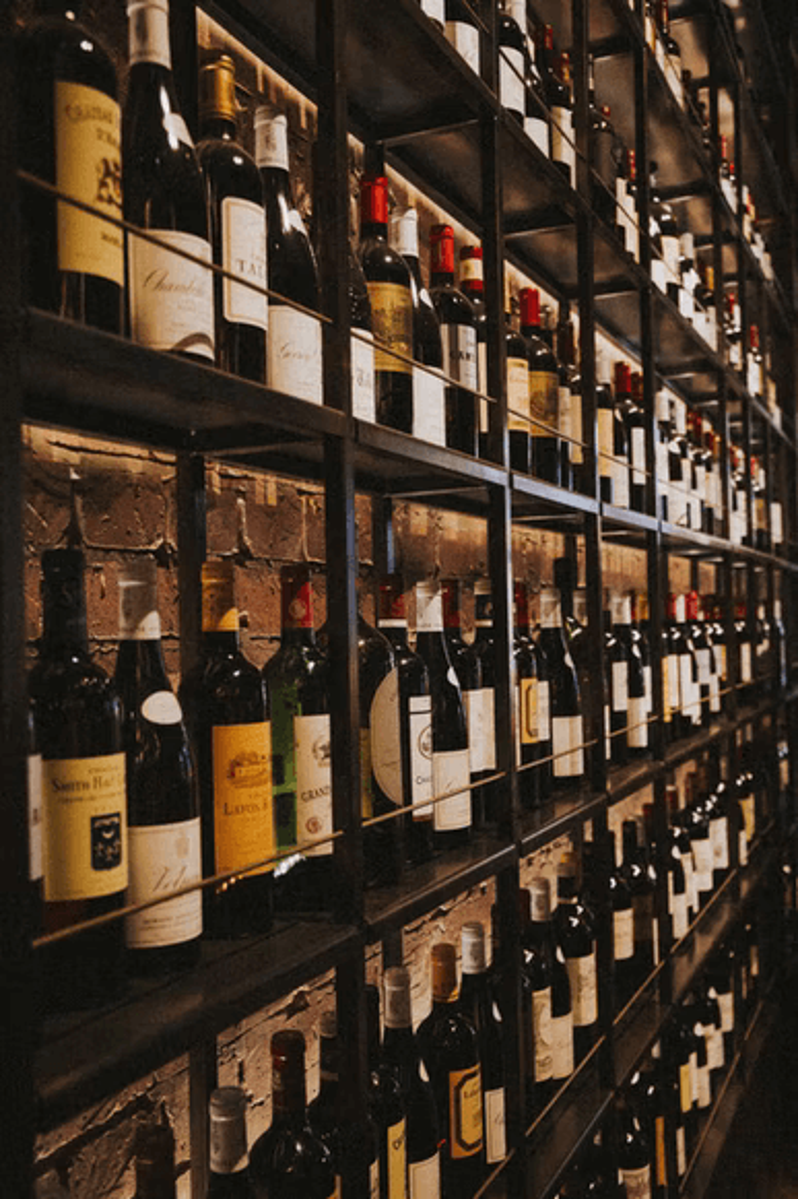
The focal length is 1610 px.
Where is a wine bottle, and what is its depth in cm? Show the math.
Location: (79, 789)
Endpoints: (67, 549), (91, 1003)
Size in the image = sqrt((91 - 67)^2 + (1003 - 549)^2) = 455 px
Physical size ≈ 30.0 cm
Distance from the camera = focal length * physical size / size in the image = 1610 * 30.0 / 455 = 106.2 cm
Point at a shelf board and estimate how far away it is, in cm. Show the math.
Location: (176, 1012)
Endpoints: (36, 1086), (353, 929)
Size in the image = sqrt((353 - 36)^2 + (1086 - 929)^2) = 354 px
Physical size ≈ 23.0 cm
Distance from the camera = focal length * physical size / size in the image = 1610 * 23.0 / 354 = 104.6 cm
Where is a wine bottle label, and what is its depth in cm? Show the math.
Location: (89, 180)
Endpoints: (81, 83), (100, 277)
Size in the image = sqrt((100 - 81)^2 + (277 - 83)^2) = 195 px
Physical size ≈ 12.5 cm
Distance from the camera = focal length * physical size / size in the image = 1610 * 12.5 / 195 = 103.2 cm
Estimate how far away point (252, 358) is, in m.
1.208
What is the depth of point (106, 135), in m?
1.042
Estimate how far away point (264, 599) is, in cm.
152.5
